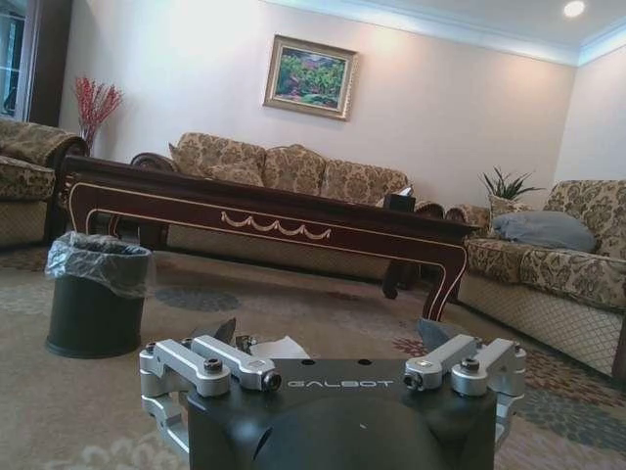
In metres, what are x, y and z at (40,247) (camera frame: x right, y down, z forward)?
(-1.481, 0.053, 2.101)

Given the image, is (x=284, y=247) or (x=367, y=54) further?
(x=367, y=54)

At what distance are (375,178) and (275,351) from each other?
8.300 ft

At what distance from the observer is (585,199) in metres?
2.34

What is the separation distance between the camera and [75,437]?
642 millimetres

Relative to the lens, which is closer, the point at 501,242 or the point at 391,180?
the point at 501,242

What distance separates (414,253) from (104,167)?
129.2 centimetres

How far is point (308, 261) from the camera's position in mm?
2745

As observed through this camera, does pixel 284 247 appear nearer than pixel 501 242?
No

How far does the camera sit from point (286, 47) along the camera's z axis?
11.583 ft

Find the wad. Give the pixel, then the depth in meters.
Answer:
(279, 347), 1.094 meters

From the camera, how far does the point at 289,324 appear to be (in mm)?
1489

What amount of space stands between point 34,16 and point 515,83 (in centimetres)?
425.8

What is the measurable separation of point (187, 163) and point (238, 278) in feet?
3.75

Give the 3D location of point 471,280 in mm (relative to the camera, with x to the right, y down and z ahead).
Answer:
(1000, 262, 2340)

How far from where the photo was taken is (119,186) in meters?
1.52

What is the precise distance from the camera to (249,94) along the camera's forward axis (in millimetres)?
3551

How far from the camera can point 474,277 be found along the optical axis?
7.568 ft
